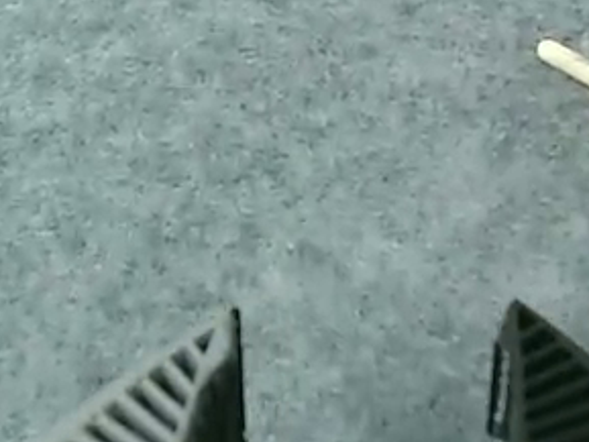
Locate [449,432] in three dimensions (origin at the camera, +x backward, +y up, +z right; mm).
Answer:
(-170, -39, 29)

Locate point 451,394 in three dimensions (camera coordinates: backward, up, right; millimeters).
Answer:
(-174, -33, 30)

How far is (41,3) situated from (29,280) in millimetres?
76

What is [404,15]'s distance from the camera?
0.708 feet

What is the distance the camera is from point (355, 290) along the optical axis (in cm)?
18.5

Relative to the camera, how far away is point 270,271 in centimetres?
18.9

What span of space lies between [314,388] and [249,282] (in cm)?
2.6

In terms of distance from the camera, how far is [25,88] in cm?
21.9

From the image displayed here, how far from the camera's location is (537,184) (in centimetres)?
19.1

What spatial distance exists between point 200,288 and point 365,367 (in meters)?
0.038

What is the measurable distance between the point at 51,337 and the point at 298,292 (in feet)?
0.165

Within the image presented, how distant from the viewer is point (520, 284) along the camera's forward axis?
7.13 inches

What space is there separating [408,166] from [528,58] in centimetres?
3.9

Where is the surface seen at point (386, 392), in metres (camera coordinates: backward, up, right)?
(-0.175, -0.033, 0.017)

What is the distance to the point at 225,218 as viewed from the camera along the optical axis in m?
0.196

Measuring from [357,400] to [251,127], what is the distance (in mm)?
66

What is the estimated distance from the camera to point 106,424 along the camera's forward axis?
10.6 centimetres

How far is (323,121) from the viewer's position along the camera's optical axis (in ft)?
0.670
